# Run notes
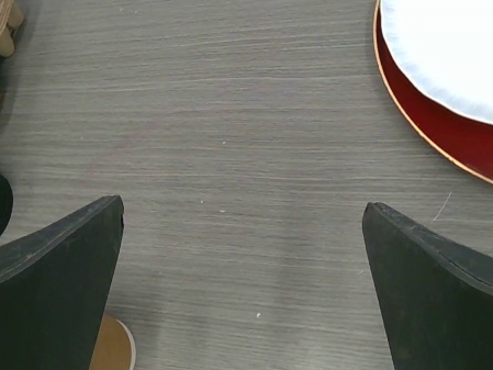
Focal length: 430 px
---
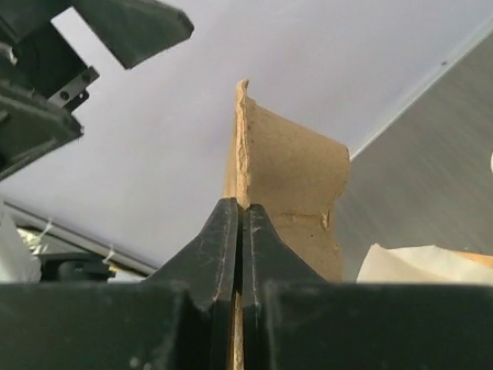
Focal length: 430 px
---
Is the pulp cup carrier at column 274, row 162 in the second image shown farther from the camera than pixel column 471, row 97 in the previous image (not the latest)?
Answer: No.
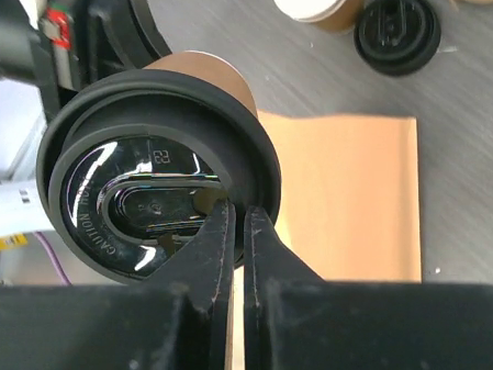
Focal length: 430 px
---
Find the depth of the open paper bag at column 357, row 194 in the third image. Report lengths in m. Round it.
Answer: 0.49 m.
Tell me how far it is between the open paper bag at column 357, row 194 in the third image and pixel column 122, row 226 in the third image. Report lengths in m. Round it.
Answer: 0.38 m.
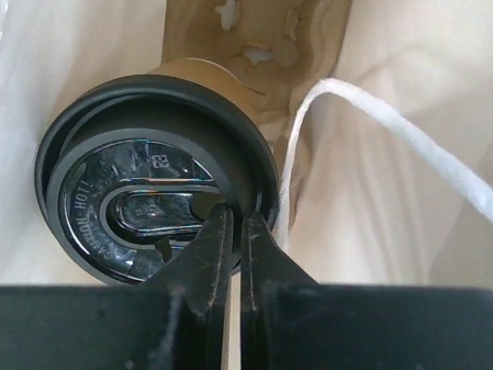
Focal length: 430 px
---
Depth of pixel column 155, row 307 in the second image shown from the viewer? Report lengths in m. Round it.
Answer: 0.04 m.
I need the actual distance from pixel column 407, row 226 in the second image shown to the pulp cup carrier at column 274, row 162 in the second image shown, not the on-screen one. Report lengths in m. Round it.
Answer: 0.55 m.
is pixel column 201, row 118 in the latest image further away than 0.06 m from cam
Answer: Yes.
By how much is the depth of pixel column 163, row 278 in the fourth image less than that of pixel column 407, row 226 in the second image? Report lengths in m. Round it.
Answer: 0.56 m.
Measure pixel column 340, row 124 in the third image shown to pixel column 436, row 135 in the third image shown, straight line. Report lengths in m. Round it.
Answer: 0.11 m.
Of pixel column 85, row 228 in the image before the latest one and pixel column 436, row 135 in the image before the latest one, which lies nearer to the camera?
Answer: Pixel column 85, row 228 in the image before the latest one.
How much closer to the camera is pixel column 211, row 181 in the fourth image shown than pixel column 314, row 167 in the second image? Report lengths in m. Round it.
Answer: 0.03 m.
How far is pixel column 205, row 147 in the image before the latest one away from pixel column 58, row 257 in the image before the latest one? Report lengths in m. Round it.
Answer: 0.74 m.
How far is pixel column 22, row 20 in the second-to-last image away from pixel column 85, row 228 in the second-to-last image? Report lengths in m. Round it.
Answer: 0.13 m.
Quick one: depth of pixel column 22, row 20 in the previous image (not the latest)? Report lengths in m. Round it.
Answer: 0.21 m.
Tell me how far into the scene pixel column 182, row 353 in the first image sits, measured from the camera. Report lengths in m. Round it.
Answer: 0.35 m.
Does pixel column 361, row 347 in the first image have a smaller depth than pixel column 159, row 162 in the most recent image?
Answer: No.
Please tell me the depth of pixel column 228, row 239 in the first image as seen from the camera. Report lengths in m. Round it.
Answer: 0.37 m.
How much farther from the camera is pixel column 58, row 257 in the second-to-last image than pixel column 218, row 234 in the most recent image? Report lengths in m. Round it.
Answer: 0.67 m.
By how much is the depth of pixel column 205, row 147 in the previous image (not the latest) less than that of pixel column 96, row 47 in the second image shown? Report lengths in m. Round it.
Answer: 0.51 m.
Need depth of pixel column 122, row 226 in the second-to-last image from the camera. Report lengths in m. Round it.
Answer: 0.15 m.
